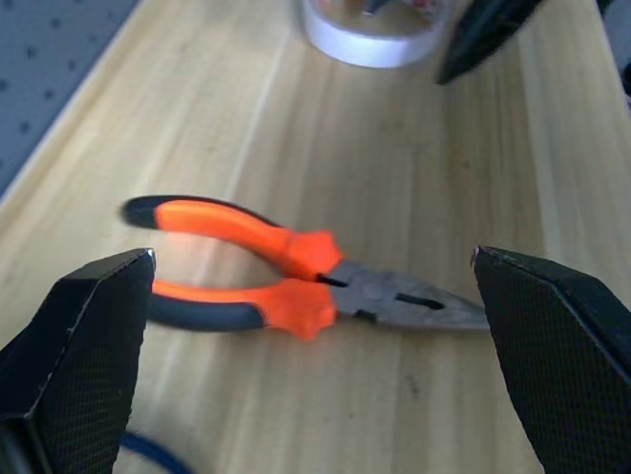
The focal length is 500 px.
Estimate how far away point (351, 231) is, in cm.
20.6
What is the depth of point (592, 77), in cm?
27.0
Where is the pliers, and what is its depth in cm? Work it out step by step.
Location: (301, 281)
Opposite edges: (299, 337), (307, 231)
Size in pixels = √((307 - 299)² + (337 - 231)²) = 106 px
True size ≈ 3.9 cm
Distance = focal length × true size / size in pixels = 500 × 3.9 / 106 = 18.4 cm
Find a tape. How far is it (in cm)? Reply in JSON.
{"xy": [376, 11], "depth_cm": 28.6}
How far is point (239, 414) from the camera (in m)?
0.162
